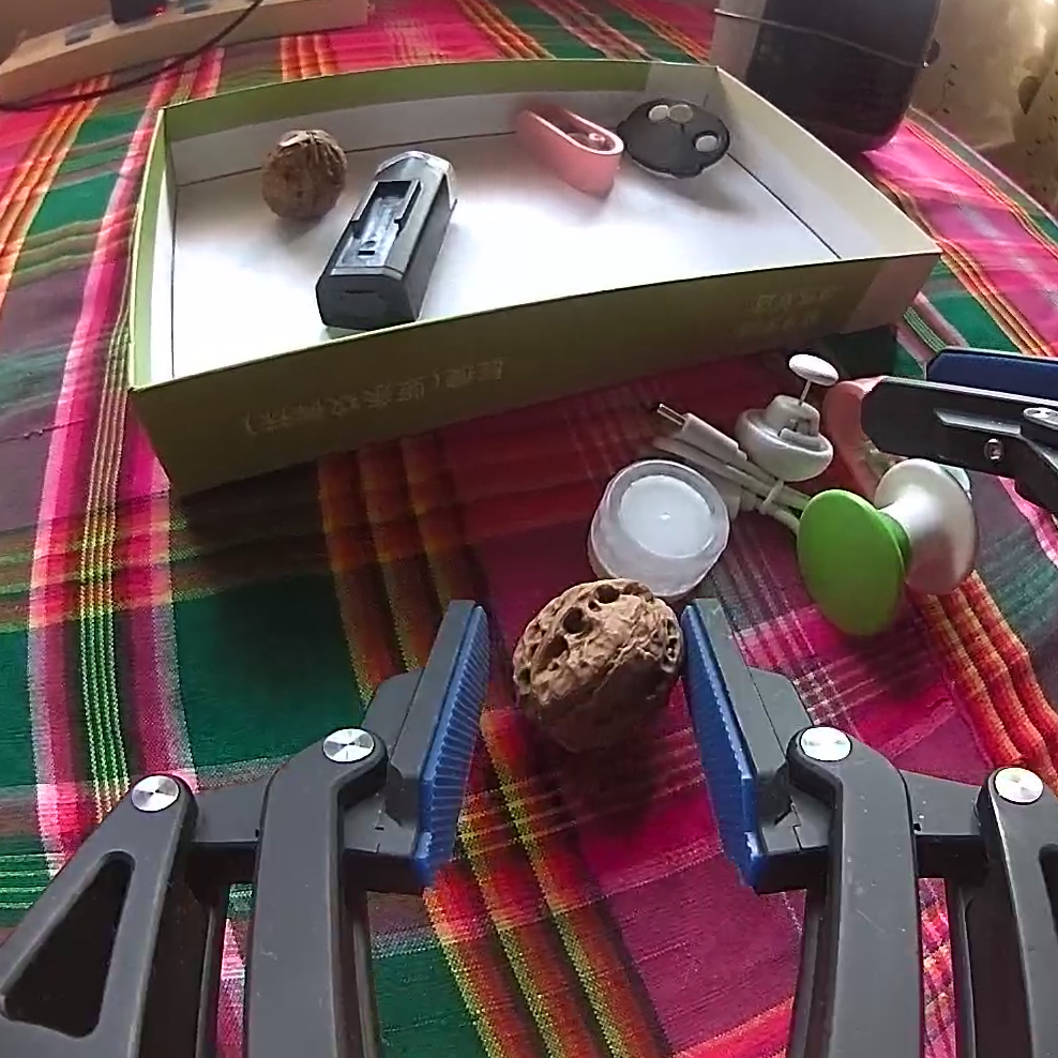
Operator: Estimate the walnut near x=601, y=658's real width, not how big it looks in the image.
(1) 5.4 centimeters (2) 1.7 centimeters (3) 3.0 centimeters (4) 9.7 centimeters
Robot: 3
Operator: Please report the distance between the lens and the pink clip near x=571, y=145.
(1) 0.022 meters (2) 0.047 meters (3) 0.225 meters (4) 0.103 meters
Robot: 3
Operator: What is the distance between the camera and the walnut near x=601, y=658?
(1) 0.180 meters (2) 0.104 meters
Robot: 2
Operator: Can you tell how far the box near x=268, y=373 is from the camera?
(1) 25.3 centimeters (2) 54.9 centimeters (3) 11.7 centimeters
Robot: 3
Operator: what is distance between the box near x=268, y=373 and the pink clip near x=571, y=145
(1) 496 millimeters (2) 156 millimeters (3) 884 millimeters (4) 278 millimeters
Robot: 2
